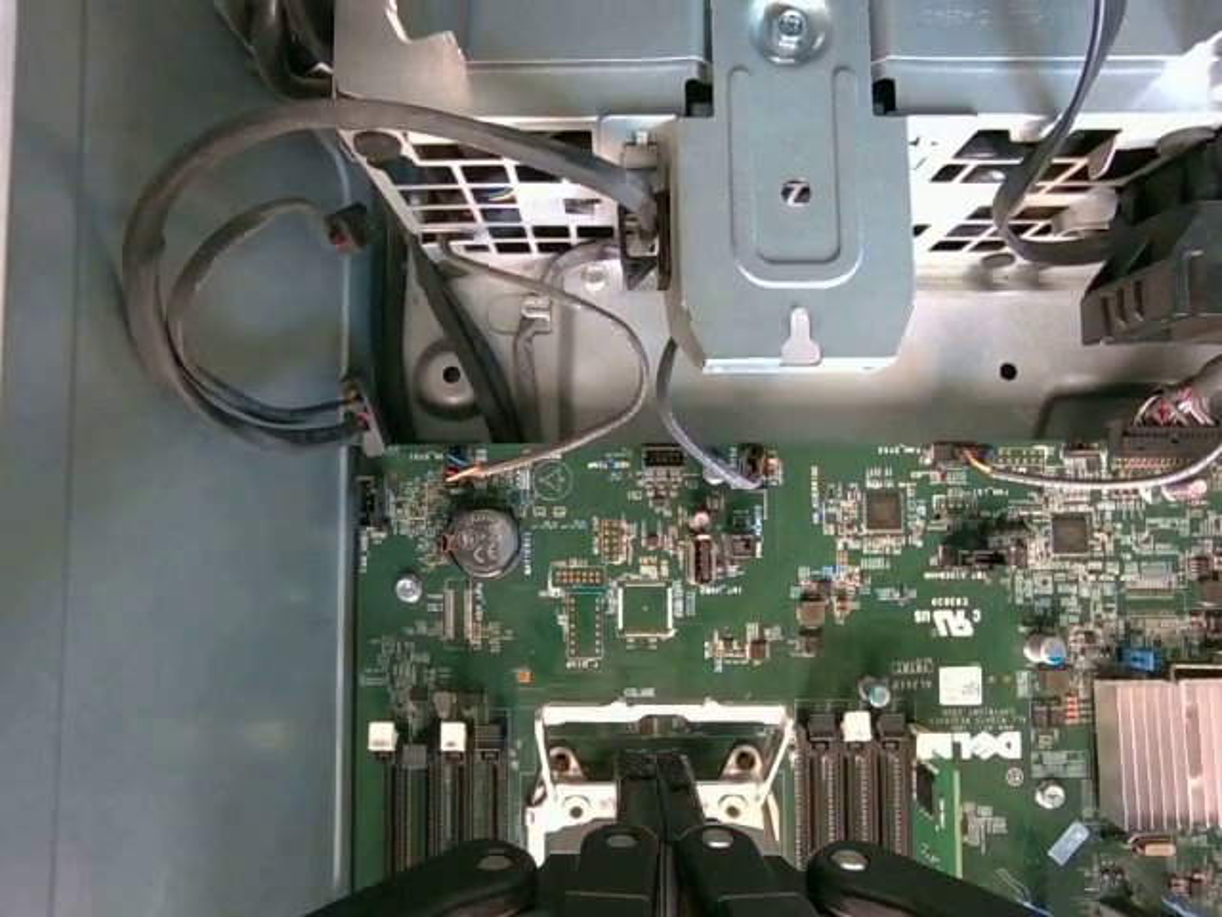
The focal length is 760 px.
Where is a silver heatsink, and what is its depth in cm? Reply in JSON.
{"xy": [1156, 747], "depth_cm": 22.0}
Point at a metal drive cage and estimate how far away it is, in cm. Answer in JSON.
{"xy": [793, 191], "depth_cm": 15.6}
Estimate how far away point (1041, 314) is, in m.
0.251
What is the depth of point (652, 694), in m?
0.230
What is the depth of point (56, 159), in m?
0.112
